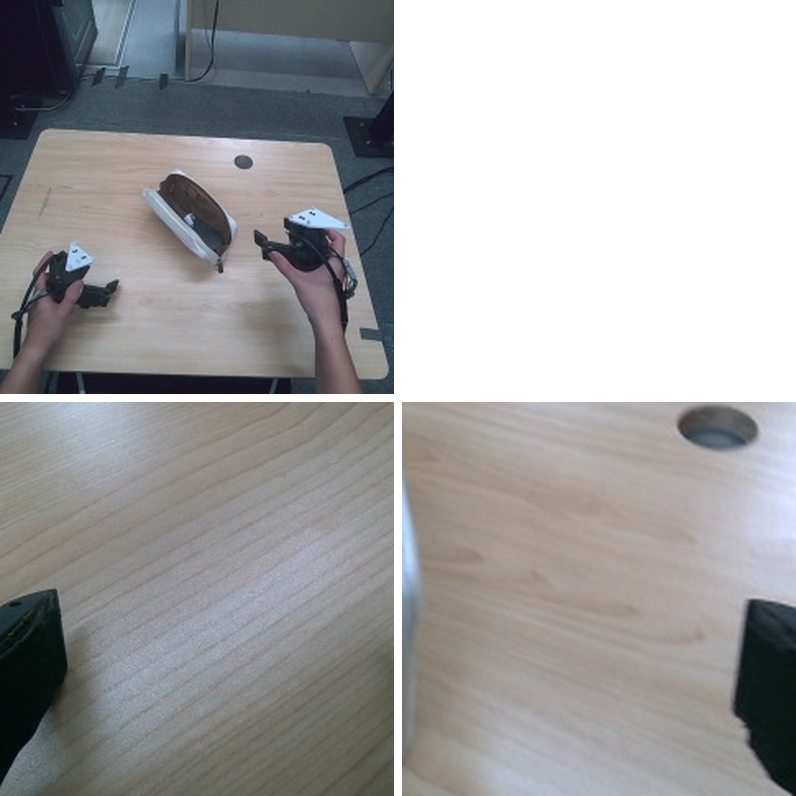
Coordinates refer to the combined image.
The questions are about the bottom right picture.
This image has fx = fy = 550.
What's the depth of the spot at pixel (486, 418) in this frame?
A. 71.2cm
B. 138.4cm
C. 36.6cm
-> C.
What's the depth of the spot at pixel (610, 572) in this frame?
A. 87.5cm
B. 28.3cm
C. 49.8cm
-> B.
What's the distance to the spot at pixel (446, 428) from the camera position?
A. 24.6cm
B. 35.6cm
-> B.
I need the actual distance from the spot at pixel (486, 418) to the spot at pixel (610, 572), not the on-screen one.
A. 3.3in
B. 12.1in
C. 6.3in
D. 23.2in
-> C.
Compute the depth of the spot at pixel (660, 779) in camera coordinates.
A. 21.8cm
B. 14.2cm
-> A.
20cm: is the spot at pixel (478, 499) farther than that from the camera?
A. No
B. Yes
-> B.
